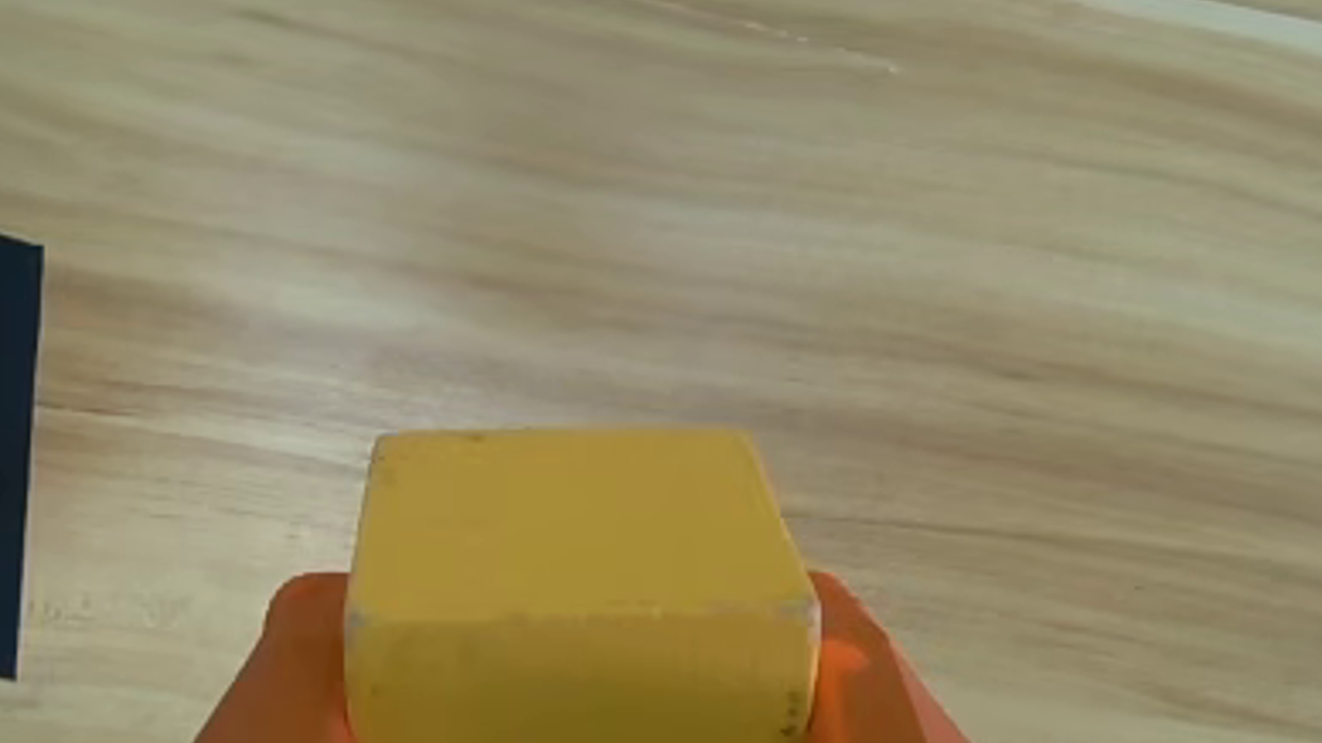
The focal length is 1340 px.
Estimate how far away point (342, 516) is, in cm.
30.2
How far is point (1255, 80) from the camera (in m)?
0.272
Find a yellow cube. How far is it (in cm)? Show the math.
Position in the image: (580, 662)
Edge pixels: (349, 691), (809, 691)
Size in pixels = 809 − 349 = 460 px
Real size ≈ 4.0 cm
Distance from the camera = focal length × real size ÷ size in pixels = 1340 × 4.0 ÷ 460 = 11.7 cm
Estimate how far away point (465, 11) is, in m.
0.265
